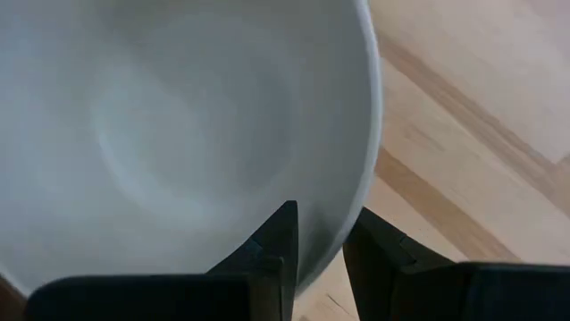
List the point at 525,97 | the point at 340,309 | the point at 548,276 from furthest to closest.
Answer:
the point at 340,309
the point at 525,97
the point at 548,276

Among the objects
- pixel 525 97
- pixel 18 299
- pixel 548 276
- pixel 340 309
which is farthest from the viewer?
pixel 18 299

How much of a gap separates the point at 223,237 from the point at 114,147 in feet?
0.252

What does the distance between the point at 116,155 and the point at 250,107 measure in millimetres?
78

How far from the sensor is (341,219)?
9.0 centimetres

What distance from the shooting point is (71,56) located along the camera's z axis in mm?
146

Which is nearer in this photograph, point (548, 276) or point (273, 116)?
point (548, 276)

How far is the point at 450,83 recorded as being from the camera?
0.134 metres

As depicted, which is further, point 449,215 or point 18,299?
point 18,299

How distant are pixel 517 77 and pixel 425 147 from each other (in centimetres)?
5.0

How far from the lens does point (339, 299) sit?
15.6 centimetres

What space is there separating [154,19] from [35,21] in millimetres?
51

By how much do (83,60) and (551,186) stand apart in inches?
9.28

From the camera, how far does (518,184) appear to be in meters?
0.132

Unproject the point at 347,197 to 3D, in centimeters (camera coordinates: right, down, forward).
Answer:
(2.0, 1.2, 9.4)

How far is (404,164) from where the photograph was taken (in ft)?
0.466

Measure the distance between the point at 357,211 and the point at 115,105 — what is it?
139 millimetres

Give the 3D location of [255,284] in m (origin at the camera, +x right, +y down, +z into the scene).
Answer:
(-0.004, 0.017, 0.039)

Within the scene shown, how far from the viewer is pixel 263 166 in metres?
0.146

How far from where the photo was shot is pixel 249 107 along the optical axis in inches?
5.79

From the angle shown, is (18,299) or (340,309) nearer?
(340,309)

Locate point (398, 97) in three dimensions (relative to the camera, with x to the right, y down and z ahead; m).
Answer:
(0.055, -0.030, 0.139)

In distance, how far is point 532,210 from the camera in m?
0.132
